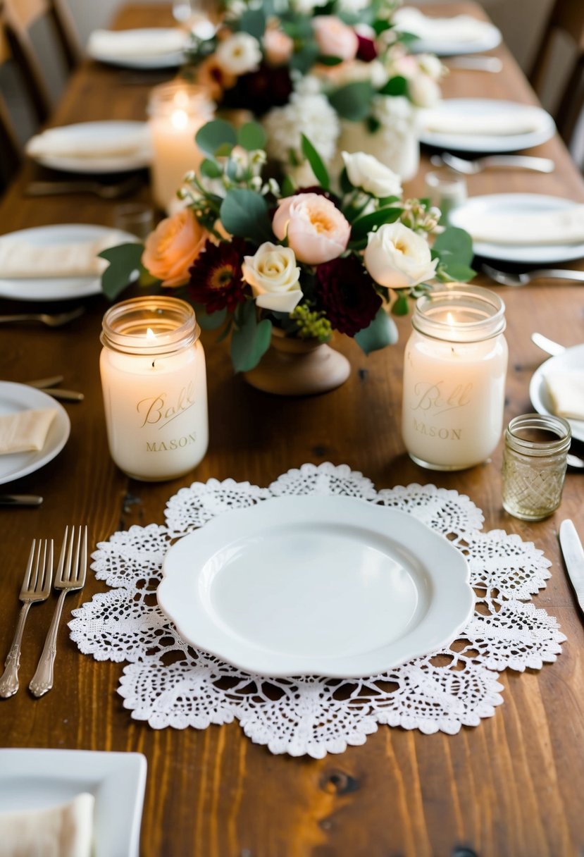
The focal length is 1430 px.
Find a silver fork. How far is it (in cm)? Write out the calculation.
Location: (66, 584)
Edge pixels: (36, 696), (82, 528)
Size in the image = sqrt((82 - 36)**2 + (696 - 528)**2) = 174 px
True size ~ 14.5 cm
Depth = focal length * true size / size in the image = 1430 * 14.5 / 174 = 119.2 cm
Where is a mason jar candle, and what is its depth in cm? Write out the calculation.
Location: (154, 387)
Edge pixels: (147, 297), (159, 481)
Size in the image = sqrt((159 - 147)**2 + (481 - 297)**2) = 184 px
True size ~ 16.5 cm
Depth = focal length * true size / size in the image = 1430 * 16.5 / 184 = 128.2 cm
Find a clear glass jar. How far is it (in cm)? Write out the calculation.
Location: (455, 378)
Edge pixels: (446, 469), (463, 285)
Size in the image = sqrt((463 - 446)**2 + (469 - 285)**2) = 185 px
True size ~ 16.7 cm
Depth = focal length * true size / size in the image = 1430 * 16.7 / 185 = 129.1 cm
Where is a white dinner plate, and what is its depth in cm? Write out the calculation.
Location: (317, 588)
Edge pixels: (160, 586), (471, 590)
Size in the image = sqrt((471 - 160)**2 + (590 - 586)**2) = 311 px
True size ~ 25.3 cm
Depth = focal length * true size / size in the image = 1430 * 25.3 / 311 = 116.3 cm
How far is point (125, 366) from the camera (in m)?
1.279
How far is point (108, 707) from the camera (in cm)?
108.3
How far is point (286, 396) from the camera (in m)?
1.450
